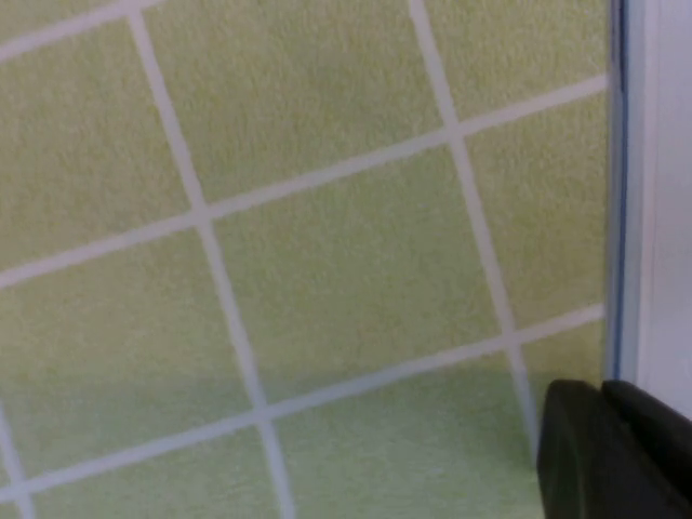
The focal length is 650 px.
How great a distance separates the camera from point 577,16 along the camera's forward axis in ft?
0.446

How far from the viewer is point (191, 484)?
0.142 m

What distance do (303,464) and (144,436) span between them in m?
0.035

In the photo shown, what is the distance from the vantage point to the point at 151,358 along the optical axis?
141 millimetres

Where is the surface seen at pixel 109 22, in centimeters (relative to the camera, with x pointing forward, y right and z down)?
(13.6, -4.8, -5.1)

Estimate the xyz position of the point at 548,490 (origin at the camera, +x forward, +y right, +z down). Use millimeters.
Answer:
(112, 35, 38)

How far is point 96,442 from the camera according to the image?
0.142 m

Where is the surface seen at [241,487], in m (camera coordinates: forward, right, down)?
(0.142, -0.022, 0.048)

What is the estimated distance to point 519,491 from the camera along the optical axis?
0.142 metres

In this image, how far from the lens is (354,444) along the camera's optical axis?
142 millimetres

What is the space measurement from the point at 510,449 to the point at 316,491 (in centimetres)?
4.3

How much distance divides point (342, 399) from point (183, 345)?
3.6 cm

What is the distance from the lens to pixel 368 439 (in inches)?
5.57

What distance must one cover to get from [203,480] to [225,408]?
1.7 cm

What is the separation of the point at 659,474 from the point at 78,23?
13.3cm

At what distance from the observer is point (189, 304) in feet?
0.459

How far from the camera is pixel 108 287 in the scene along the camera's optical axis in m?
0.140

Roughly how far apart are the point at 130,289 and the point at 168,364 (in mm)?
18
